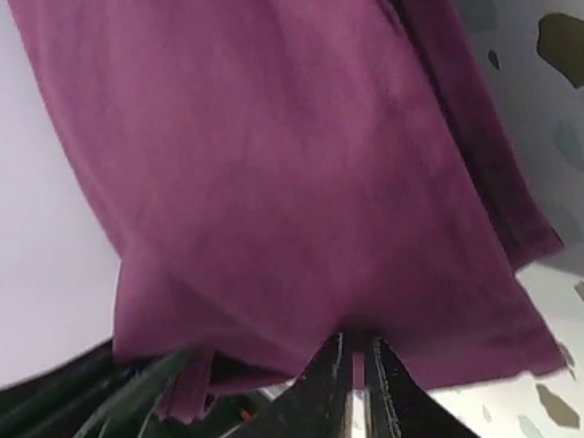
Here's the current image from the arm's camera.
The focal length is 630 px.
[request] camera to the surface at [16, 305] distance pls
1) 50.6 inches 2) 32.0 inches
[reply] 2)
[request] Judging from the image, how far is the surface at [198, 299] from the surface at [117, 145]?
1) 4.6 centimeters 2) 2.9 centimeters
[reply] 1)
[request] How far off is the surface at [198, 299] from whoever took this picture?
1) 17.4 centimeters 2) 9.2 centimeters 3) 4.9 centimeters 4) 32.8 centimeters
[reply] 1)
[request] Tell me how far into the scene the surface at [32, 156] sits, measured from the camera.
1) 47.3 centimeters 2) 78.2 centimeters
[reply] 2)
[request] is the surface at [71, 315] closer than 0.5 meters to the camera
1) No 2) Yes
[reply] 1)
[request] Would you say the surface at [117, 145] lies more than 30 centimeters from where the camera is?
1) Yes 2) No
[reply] 2)
